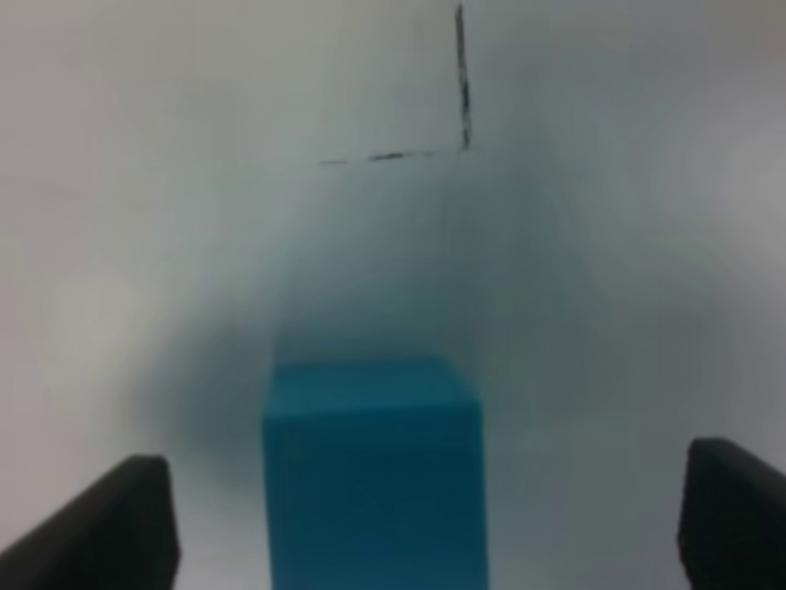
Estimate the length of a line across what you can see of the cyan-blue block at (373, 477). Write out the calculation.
Real size ≈ 3.7 cm
Edge pixels: (265, 482), (481, 473)
Size in the image = sqrt((481 - 265)^2 + (482 - 473)^2) = 216 px
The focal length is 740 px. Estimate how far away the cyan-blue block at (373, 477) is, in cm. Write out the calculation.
Depth = focal length * real size / size in the image = 740 * 3.7 / 216 = 12.7 cm
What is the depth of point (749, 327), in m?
0.159
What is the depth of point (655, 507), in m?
0.161
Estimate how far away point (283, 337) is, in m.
0.152
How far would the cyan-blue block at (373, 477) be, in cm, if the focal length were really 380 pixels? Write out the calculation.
Depth = focal length * real size / size in the image = 380 * 3.7 / 216 = 6.5 cm
